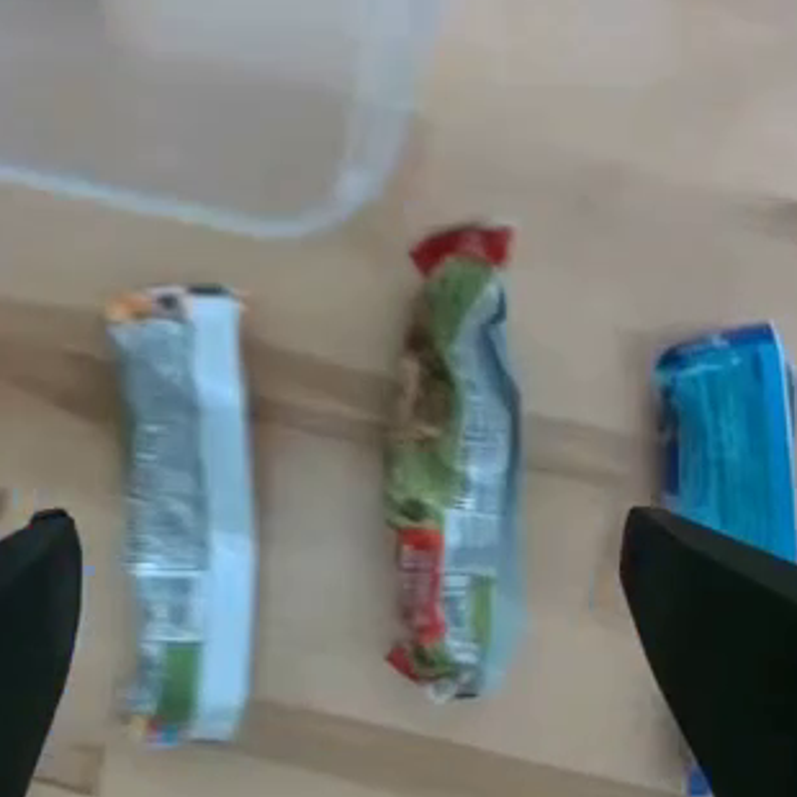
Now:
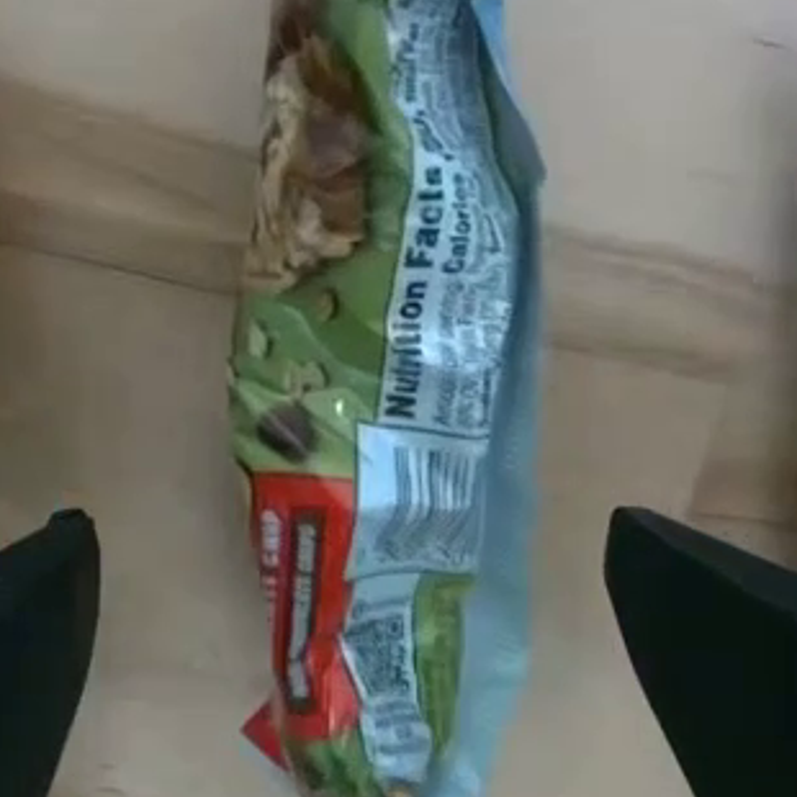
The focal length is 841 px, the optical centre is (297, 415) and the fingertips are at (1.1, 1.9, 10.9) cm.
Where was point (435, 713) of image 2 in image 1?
[479, 639]
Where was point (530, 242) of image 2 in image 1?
[517, 427]
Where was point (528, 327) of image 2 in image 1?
[516, 464]
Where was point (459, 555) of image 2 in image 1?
[487, 567]
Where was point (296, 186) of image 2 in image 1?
[418, 407]
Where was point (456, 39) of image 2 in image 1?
[482, 347]
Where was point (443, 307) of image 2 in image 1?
[479, 456]
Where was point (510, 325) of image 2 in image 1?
[507, 463]
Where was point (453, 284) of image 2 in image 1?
[483, 447]
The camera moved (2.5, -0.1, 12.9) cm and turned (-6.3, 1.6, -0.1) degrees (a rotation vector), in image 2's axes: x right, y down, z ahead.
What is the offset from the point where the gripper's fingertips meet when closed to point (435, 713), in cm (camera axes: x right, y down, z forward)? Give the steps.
Same point in image 1: (479, 639)
Lens distortion: small
Corrected for the turn = (479, 639) rotated by (6.3, -1.6, 0.1) degrees = (450, 542)
Shift in y = 542 - 713 = -171 px
Pixels from centre = 542 - 415 = 127 px
Depth = (focal length * move down - pixels from centre * move ahead) / shift = (841 * (-0.1) - 127 * 12.9) / (-171) = (-84.1 - 1638.3) / (-171) = -1722.4 / (-171) = 10.1 cm
Right of the camera = (x - centre x) * depth / focal length = (435 - 297) * 10.1 / 841 = 1.7 cm
Down from the camera = (y - centre y) * depth / focal length = (713 - 415) * 10.1 / 841 = 3.6 cm
Offset = (right, down, depth) - fingertips = (1.7, 3.6, 10.1) - (1.1, 1.9, 10.9) = (0.6, 1.7, -0.8) cm
Between the fingers? maybe
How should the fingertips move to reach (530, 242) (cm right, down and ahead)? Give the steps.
Same point in image 1: (517, 427)
Lens distortion: small
Corrected for the turn = (517, 427) rotated by (6.3, -1.6, 0.1) degrees = (493, 335)
Shift in y = 335 - 242 = 93 px
Pixels from centre = 335 - 415 = -80 px
Depth = (focal length * move down - pixels from centre * move ahead) / shift = (841 * (-0.1) - (-80) * 12.9) / 93 = (-84.1 - (-1032)) / 93 = 947.9 / 93 = 10.2 cm
Right of the camera = (x - centre x) * depth / focal length = (530 - 297) * 10.2 / 841 = 2.8 cm
Down from the camera = (y - centre y) * depth / focal length = (242 - 415) * 10.2 / 841 = -2.1 cm
Offset = (right, down, depth) - fingertips = (2.8, -2.1, 10.2) - (1.1, 1.9, 10.9) = (1.7, -4.0, -0.7) cm
Between the fingers? no
